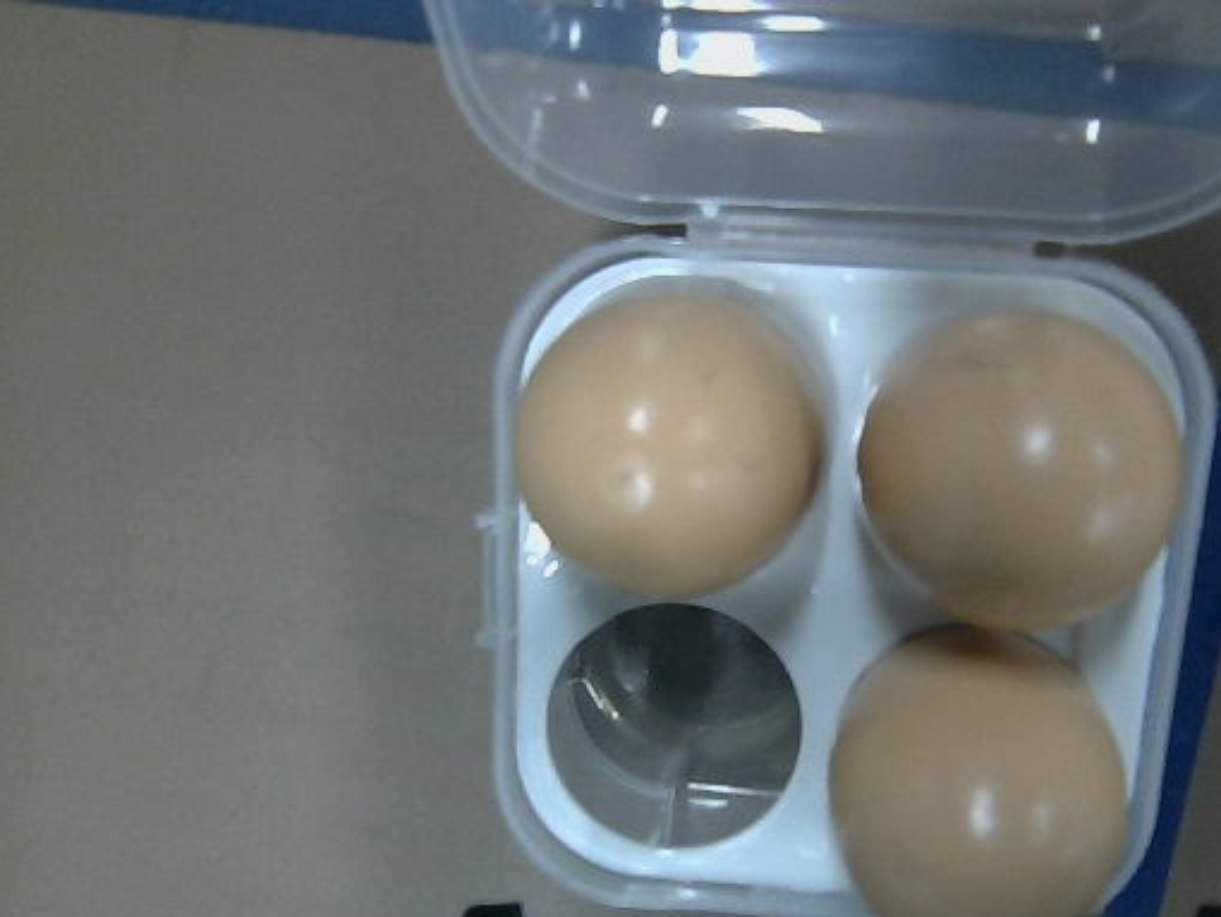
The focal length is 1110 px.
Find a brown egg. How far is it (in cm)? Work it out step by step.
Pixel: (980, 779)
Edges: (831, 794), (1124, 794)
Size in pixels = 1124 - 831 = 293 px
Actual size ≈ 4.0 cm
Depth = focal length · actual size / size in pixels = 1110 · 4.0 / 293 = 15.2 cm
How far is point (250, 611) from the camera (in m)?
0.21
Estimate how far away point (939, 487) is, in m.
0.14
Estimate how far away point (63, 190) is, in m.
0.20
